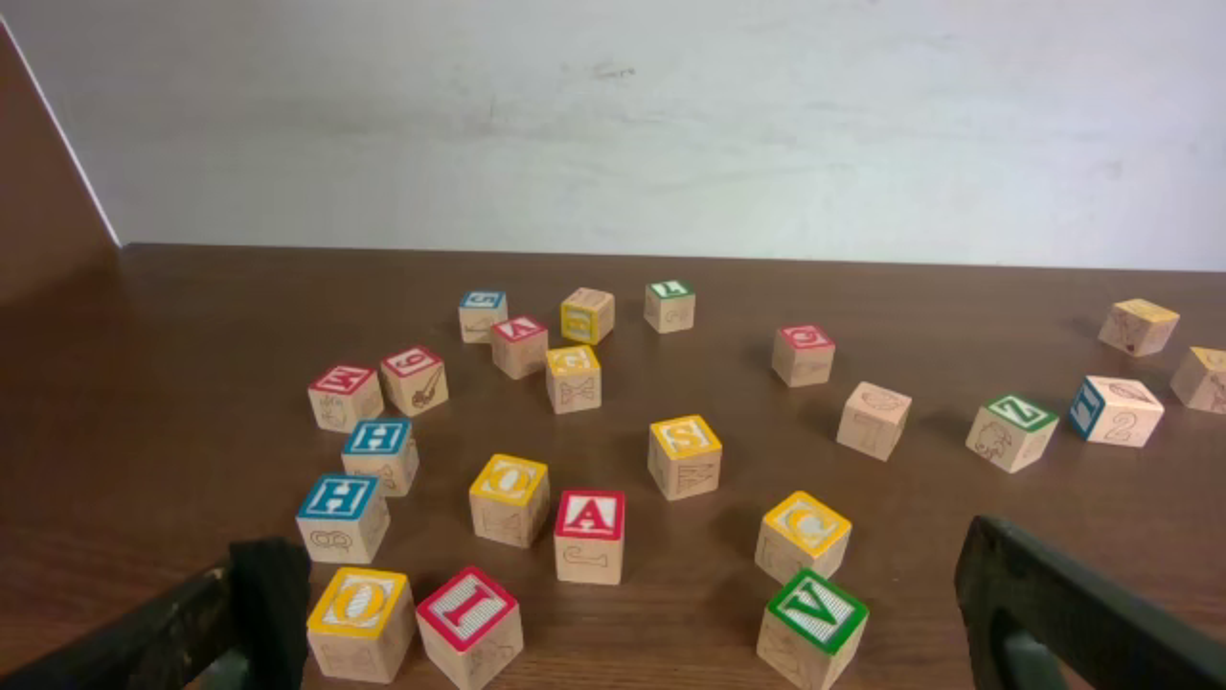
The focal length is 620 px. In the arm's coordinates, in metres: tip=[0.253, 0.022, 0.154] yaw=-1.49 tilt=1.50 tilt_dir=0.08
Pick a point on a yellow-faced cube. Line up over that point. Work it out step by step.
Yellow-faced cube: at (508, 491)
Spot straight below the gripper: below the picture
Offset right in the picture ≈ -0.049 m
Offset up in the picture ≈ 0.158 m
Picture right, in the arm's axes = (cos(yaw), sin(yaw)) = (cos(-1.49), sin(-1.49)) = (0.081, -0.997)
Picture up, in the arm's axes = (-sin(yaw), cos(yaw)) = (0.997, 0.081)
Move = offset right * picture right + offset up * picture up = -0.049 * (0.081, -0.997) + 0.158 * (0.997, 0.081) = (0.154, 0.062) m
Goal = tip + move = (0.253, 0.022) + (0.154, 0.062) = (0.407, 0.084) m
Length of the move = sqrt(0.154^2 + 0.062^2) = 0.166 m
Lined up already (within 0.02 m)? 0.166 >= 0.02, so no
